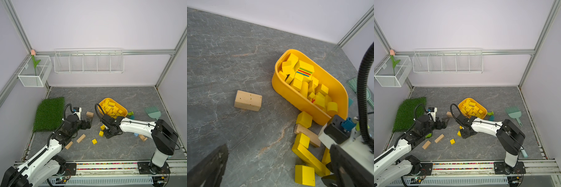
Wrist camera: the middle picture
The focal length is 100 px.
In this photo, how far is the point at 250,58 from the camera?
34.5 cm

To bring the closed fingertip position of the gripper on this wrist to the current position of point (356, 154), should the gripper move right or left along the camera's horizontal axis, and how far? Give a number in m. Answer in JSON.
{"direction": "right", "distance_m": 0.115}

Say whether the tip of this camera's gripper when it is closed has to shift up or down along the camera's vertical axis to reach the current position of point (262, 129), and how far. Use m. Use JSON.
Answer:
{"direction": "down", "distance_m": 0.033}

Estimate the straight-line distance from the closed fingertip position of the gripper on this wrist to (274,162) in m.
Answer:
0.165

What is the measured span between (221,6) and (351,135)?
542 mm

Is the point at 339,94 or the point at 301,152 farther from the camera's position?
the point at 339,94

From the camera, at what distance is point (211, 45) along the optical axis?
0.303 meters

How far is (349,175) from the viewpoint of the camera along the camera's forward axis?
0.074 meters

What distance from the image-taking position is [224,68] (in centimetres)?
28.7

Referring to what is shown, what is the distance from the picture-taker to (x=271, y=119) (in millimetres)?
276

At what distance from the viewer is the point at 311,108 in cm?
28.1

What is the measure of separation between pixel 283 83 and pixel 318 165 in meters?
0.195

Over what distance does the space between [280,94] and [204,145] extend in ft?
0.683

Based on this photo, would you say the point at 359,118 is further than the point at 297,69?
No

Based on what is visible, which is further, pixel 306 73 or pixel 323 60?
pixel 323 60

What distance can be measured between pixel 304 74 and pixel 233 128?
0.261 metres

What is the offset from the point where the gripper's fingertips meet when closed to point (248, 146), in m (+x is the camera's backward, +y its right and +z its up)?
(-0.130, -0.065, -0.057)

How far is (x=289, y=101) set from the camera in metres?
0.313

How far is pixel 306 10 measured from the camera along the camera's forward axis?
1.658ft

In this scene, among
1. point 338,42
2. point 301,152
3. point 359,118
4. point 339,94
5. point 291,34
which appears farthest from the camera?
point 338,42

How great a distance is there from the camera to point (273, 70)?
1.194ft

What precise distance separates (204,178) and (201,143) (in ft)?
0.540

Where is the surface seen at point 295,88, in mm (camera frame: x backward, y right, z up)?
(-327, 45, 15)

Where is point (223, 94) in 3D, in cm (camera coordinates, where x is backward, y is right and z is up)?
(-25.3, -14.0, -0.3)

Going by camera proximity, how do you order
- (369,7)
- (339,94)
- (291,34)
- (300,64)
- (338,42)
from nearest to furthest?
(300,64) → (339,94) → (291,34) → (369,7) → (338,42)

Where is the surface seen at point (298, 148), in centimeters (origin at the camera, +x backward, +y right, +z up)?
(-24.1, 4.0, -11.5)

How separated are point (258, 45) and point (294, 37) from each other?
23.8 cm
